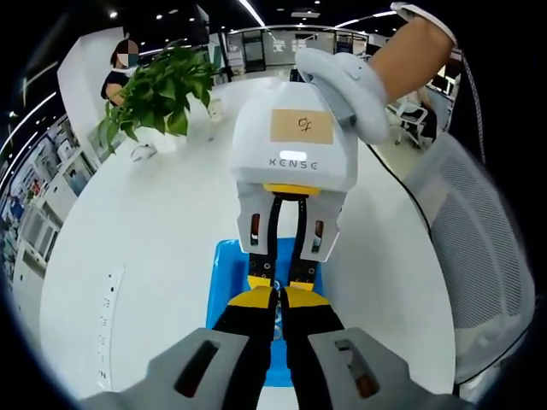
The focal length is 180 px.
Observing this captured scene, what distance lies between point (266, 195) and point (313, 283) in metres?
0.085

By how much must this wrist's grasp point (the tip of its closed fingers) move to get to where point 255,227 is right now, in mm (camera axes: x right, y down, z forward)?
(-21, -40, 30)

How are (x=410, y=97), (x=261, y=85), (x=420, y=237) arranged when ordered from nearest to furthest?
(x=420, y=237), (x=261, y=85), (x=410, y=97)

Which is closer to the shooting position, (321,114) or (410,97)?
(321,114)

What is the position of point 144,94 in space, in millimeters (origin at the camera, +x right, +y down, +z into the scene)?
(-321, -269, 284)

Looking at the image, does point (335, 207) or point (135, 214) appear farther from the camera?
point (135, 214)

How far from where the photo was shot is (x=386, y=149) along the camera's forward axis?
1.701m

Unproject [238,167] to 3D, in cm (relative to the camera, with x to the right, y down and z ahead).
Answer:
(-1.7, -1.6, 7.4)

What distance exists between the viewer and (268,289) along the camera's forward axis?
0.112m

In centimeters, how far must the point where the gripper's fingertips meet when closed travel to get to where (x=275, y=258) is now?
3.8

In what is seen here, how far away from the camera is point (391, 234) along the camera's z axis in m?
0.254

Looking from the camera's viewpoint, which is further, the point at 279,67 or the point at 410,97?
the point at 279,67

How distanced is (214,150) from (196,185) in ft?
0.461

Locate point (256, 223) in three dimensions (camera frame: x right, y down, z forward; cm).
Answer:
(-1.6, 1.5, 14.5)

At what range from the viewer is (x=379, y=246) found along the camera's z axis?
24.3cm

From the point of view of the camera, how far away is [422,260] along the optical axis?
0.695 feet

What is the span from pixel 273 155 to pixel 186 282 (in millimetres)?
246

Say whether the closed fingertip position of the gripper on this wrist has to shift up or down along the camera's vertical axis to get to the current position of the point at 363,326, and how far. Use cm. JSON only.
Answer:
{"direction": "down", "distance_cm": 9.5}

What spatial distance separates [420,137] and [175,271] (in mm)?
2585

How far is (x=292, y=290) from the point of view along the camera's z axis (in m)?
0.108

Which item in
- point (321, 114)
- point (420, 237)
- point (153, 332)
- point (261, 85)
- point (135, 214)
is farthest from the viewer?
point (261, 85)

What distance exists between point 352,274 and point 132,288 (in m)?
0.359

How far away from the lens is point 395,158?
1578 mm

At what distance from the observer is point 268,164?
0.231ft

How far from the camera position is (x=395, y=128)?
1.889 metres

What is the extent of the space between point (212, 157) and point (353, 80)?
0.430 meters

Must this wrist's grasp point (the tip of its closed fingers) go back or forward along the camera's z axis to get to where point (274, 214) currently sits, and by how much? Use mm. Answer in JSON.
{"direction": "forward", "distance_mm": 31}
